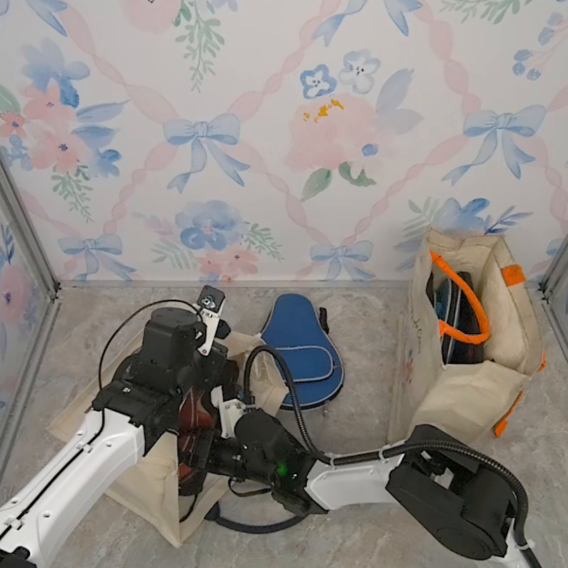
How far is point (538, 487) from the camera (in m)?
0.926
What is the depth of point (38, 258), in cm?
117.3
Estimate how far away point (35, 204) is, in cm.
109.3
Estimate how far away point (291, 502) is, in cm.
73.0
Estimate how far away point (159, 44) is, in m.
0.859
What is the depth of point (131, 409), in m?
0.585
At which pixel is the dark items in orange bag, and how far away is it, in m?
(454, 308), 0.932 m
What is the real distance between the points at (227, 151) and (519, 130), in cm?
54.9
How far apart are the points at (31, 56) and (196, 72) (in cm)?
27.3
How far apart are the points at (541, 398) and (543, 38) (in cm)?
64.2
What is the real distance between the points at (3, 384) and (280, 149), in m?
0.734
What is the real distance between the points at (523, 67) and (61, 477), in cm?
94.7
